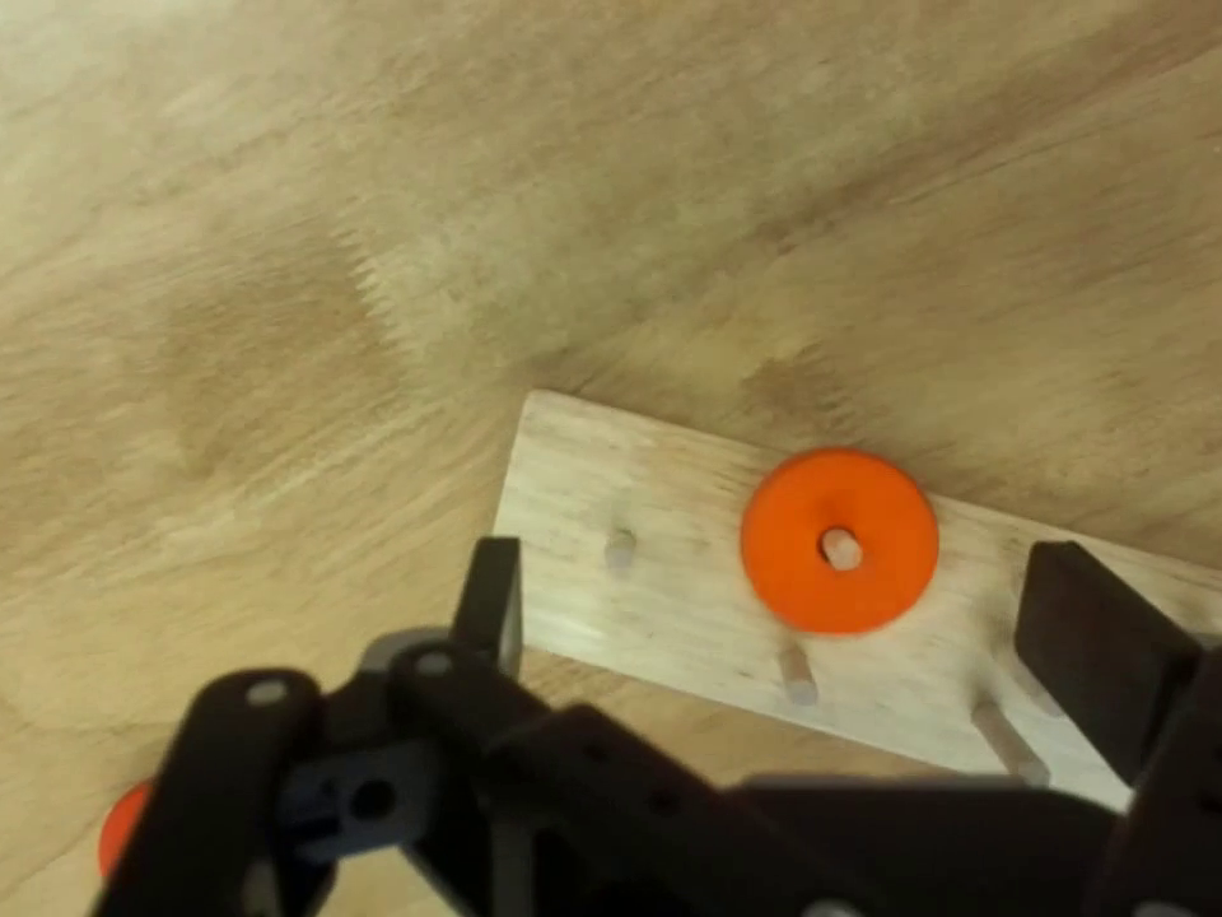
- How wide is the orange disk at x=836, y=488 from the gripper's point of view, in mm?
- Roughly 39 mm
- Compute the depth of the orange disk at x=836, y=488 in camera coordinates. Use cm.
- Roughly 19.0 cm
